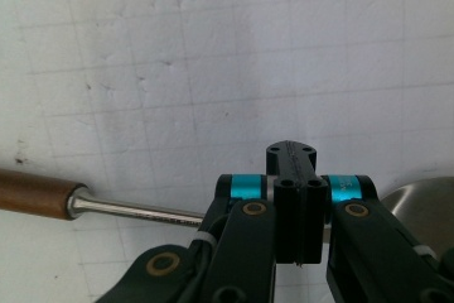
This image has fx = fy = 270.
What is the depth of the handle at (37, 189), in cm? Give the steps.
Real size ≈ 1.6 cm
Edge pixels: (34, 213), (40, 176)
Size in the image = √((40 − 34)² + (213 − 176)²) = 37 px
Depth = focal length × real size ÷ size in the image = 270 × 1.6 ÷ 37 = 11.7 cm
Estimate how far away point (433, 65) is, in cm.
12.0
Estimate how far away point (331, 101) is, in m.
0.124
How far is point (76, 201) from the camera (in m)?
0.121
